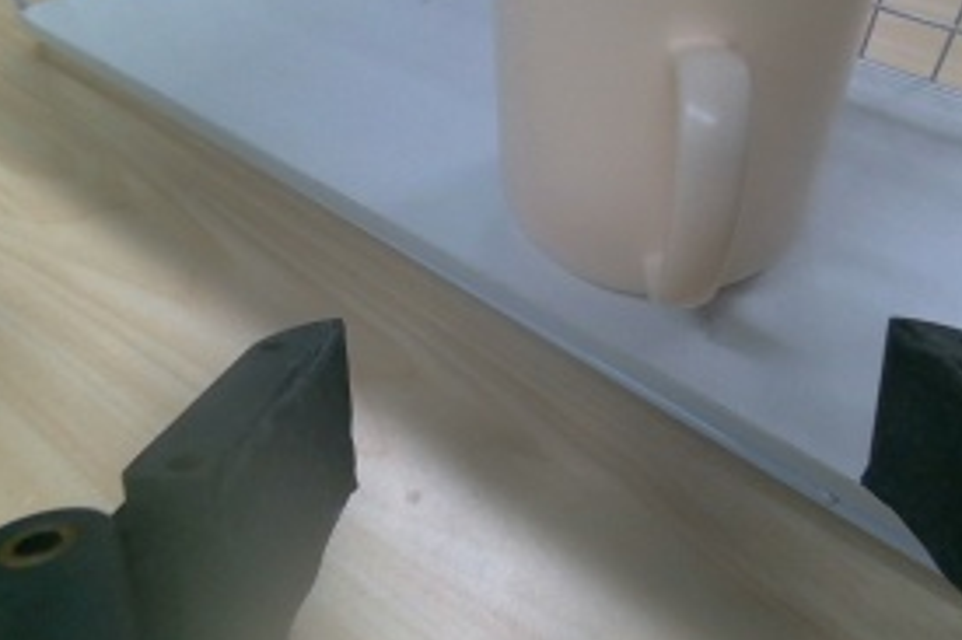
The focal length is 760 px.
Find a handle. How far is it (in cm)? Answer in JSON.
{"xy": [687, 271], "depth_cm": 14.1}
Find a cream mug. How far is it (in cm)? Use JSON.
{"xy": [680, 1], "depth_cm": 13.3}
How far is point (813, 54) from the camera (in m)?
0.147
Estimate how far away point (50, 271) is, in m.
0.228
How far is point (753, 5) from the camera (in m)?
0.134
